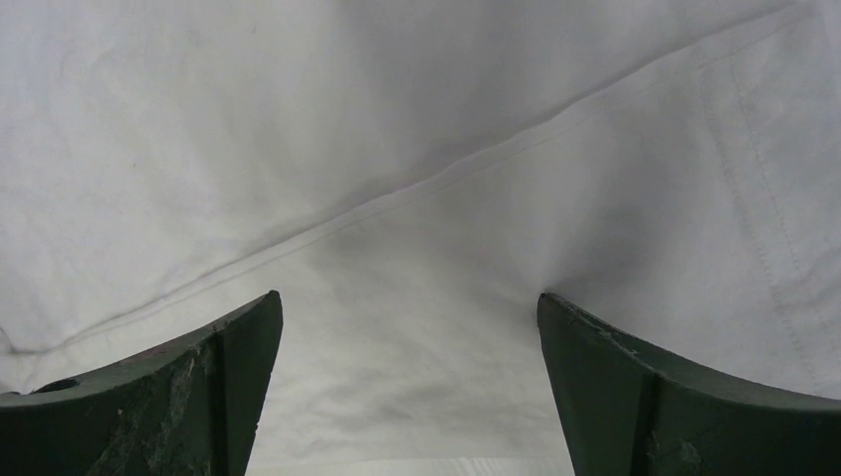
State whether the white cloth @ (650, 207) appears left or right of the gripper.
Right
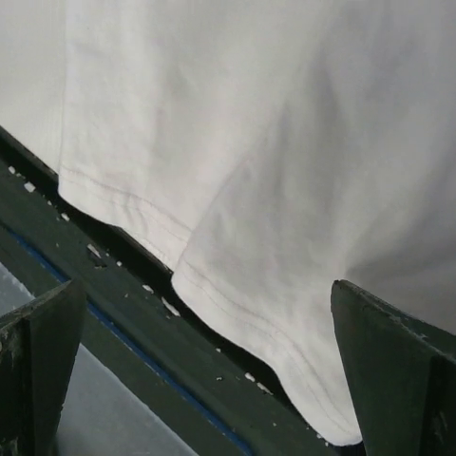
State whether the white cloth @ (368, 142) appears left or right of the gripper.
Right
